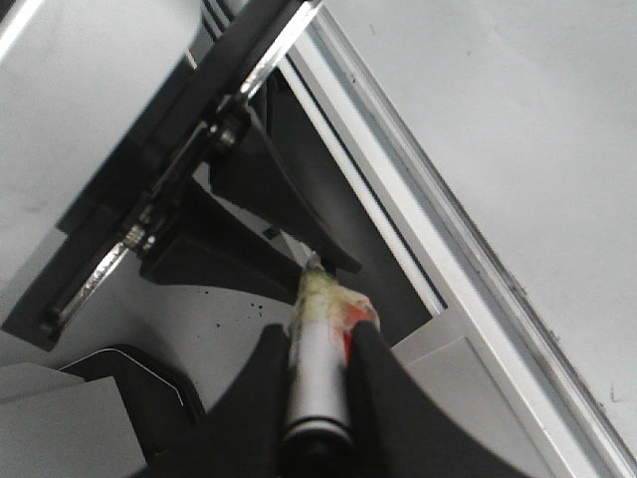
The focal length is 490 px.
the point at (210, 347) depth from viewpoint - 104 cm.
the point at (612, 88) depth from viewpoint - 15 cm.
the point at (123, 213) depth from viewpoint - 15 cm.
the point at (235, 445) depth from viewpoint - 7 cm.
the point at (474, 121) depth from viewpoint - 21 cm.
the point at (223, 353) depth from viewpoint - 104 cm.
